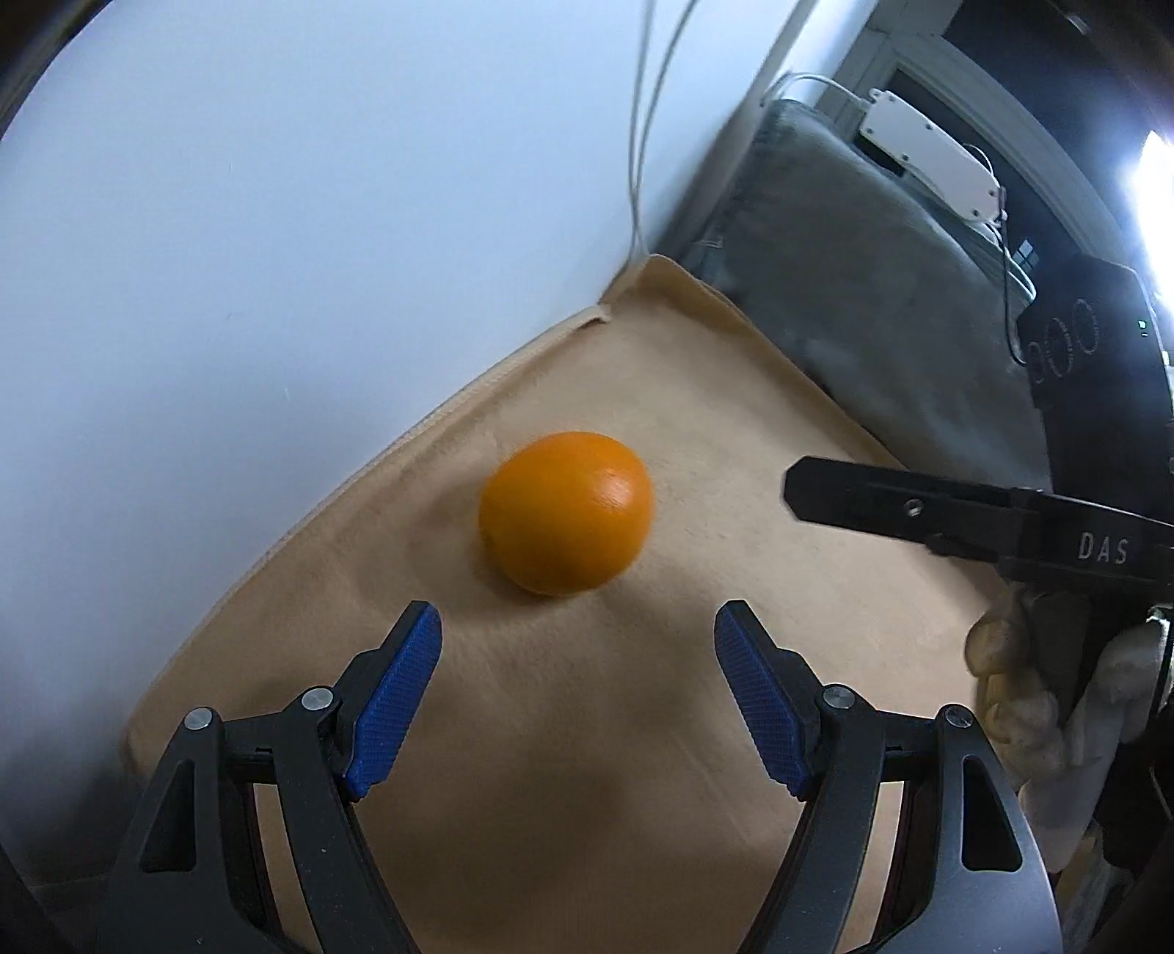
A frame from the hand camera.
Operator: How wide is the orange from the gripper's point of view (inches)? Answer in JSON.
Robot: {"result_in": 3}
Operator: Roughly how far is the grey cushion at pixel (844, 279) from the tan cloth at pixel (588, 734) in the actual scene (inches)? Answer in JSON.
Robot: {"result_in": 13}
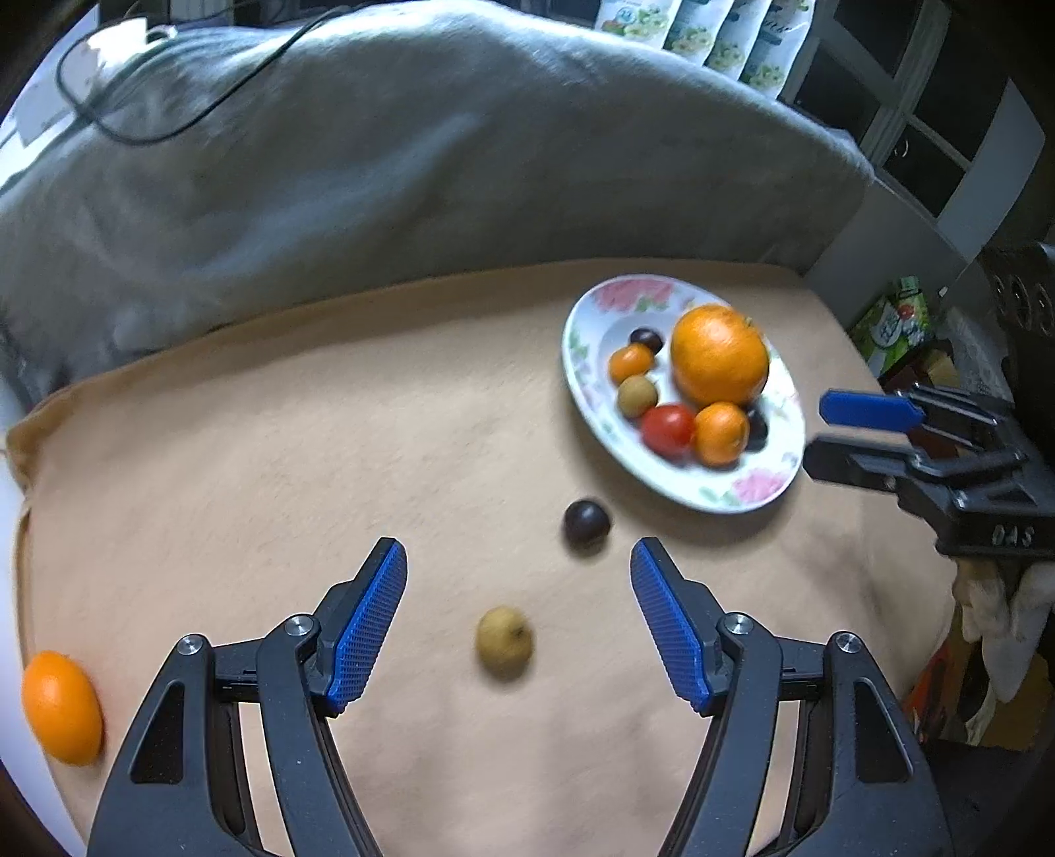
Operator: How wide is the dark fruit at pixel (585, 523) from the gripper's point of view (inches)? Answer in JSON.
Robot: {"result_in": 1}
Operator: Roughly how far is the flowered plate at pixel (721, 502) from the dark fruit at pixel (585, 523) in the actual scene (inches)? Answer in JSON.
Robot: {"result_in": 3}
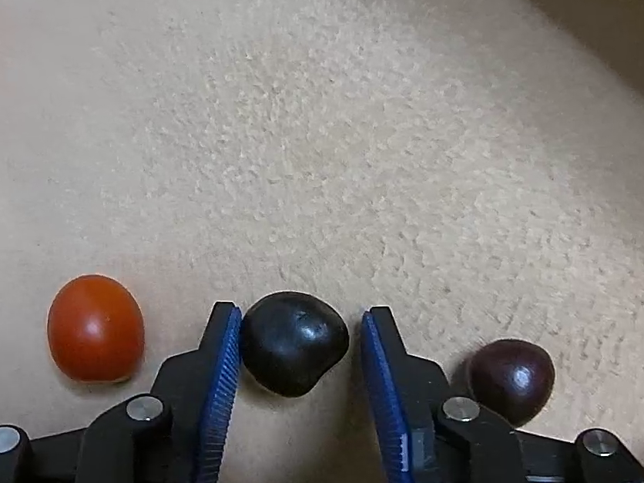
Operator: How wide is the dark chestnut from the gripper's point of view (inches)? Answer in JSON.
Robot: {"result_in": 1}
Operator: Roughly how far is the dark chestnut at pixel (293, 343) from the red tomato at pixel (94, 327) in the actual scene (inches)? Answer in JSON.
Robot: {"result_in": 2}
